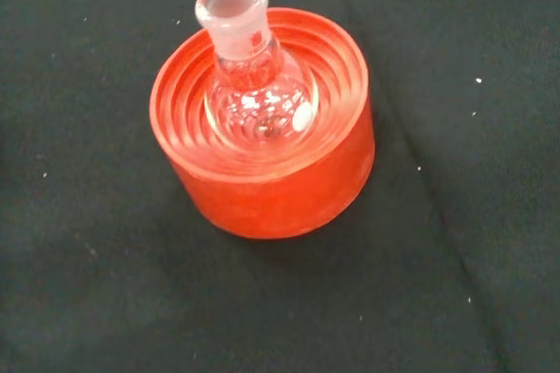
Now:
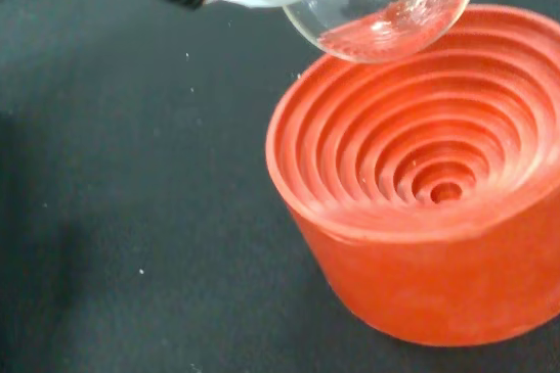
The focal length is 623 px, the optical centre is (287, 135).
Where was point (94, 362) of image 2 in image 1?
[10, 239]
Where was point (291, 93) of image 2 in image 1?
[169, 61]
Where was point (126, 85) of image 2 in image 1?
[23, 4]
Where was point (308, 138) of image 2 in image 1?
[180, 95]
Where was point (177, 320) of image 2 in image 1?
[75, 212]
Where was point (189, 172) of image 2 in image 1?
[83, 95]
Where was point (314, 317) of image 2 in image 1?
[176, 216]
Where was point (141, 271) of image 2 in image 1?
[45, 174]
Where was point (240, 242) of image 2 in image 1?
[124, 158]
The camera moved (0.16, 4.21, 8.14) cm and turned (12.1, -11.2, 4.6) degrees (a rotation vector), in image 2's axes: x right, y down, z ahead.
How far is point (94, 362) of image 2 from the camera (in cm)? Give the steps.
Same point in image 1: (10, 239)
Lens distortion: small
Corrected for the turn = (10, 239) rotated by (-12.1, 11.2, -4.6) degrees = (148, 388)
Parallax in x = 148 - 94 = 54 px
Pixels from centre = 148 - 287 = -139 px
Depth = (focal length · move right - pixels from centre · move ahead) / parallax = (623 · 0.16 - (-139) · 8.14) / 54 = (99.68 - (-1131.46)) / 54 = 1231.14 / 54 = 22.8 cm
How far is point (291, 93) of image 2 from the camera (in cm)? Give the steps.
Same point in image 1: (169, 61)
Lens distortion: small
Corrected for the turn = (169, 61) rotated by (-12.1, 11.2, -4.6) degrees = (292, 198)
Parallax in y = 198 - 93 = 105 px
Pixels from centre = 198 - 135 = 63 px
Depth = (focal length · move down - pixels from centre · move ahead) / parallax = (623 · 4.21 - 63 · 8.14) / 105 = (2622.83 - 512.82) / 105 = 2110.01 / 105 = 20.1 cm
